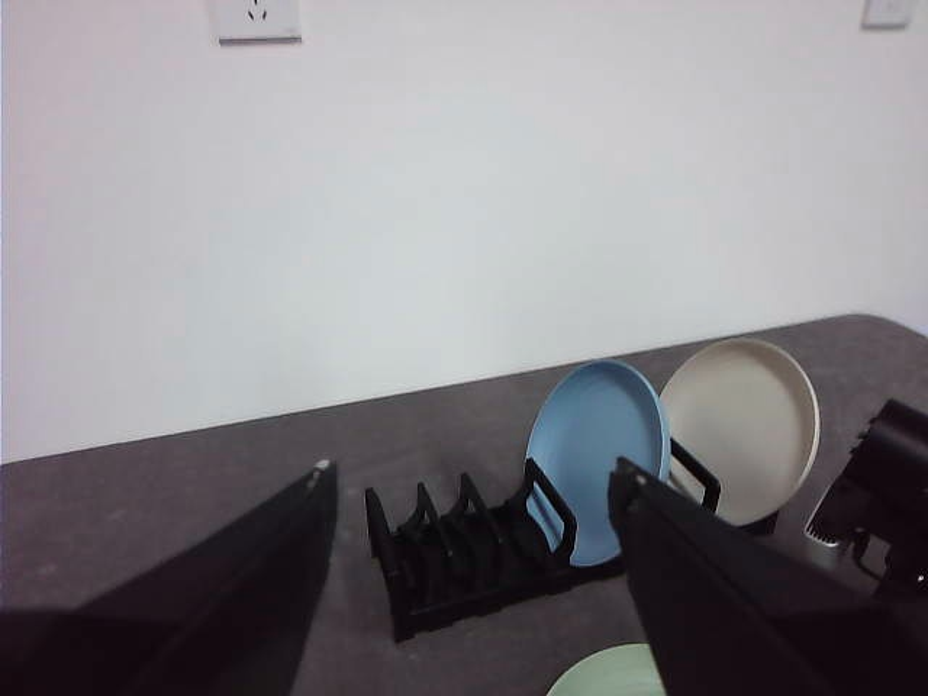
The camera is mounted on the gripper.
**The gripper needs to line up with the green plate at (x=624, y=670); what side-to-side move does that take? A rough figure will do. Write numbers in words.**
right nineteen millimetres

